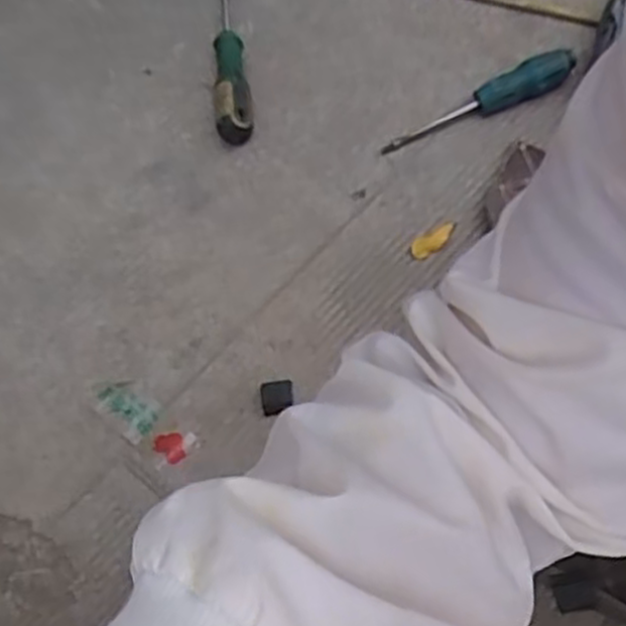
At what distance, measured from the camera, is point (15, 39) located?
85.3cm

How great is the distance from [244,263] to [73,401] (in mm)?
191

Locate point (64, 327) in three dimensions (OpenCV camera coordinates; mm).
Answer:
(-218, 17, 741)

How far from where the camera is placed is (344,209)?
0.760m

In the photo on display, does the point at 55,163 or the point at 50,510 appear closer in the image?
the point at 50,510

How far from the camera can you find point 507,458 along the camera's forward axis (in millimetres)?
248

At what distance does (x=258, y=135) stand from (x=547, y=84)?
27.7cm

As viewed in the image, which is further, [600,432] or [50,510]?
[50,510]

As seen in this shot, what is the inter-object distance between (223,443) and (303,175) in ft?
0.858

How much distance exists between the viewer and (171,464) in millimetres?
685

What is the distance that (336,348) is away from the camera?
2.329ft

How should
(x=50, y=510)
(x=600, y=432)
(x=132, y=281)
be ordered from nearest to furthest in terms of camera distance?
(x=600, y=432) < (x=50, y=510) < (x=132, y=281)

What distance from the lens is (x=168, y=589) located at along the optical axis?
21.5 centimetres

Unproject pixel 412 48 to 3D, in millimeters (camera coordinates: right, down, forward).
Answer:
(100, -251, 819)

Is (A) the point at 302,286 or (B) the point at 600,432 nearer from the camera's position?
(B) the point at 600,432

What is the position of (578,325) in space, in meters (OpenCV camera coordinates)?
(0.077, 0.004, 0.227)

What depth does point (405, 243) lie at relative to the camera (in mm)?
742

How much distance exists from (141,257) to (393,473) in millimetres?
554

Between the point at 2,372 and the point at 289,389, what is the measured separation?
9.93 inches

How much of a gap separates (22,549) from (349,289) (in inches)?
13.94

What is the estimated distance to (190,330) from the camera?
732 millimetres

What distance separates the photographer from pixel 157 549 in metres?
0.223

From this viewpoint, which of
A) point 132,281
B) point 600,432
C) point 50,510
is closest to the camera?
point 600,432
